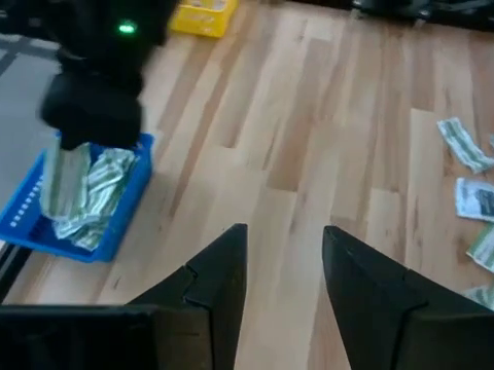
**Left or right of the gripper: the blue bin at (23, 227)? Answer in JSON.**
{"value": "left"}

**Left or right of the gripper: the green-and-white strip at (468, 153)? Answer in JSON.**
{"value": "right"}

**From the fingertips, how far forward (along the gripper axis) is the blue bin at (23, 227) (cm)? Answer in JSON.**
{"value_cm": 21.5}

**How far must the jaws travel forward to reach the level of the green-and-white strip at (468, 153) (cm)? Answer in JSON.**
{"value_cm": 32.9}

